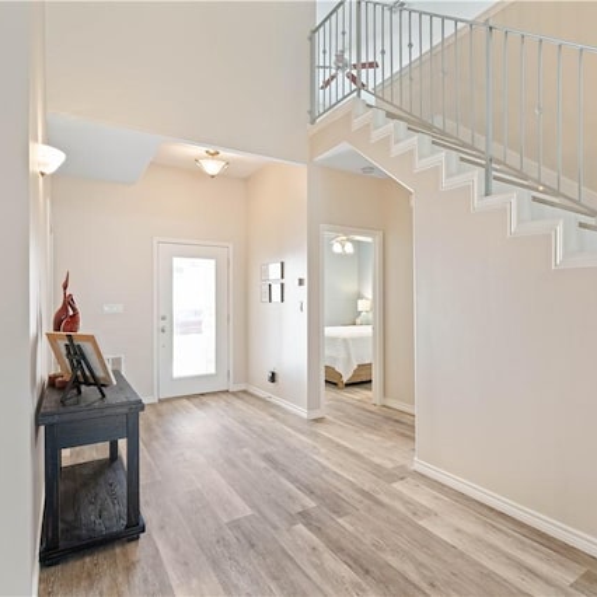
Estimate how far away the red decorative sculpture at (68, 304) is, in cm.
249.2
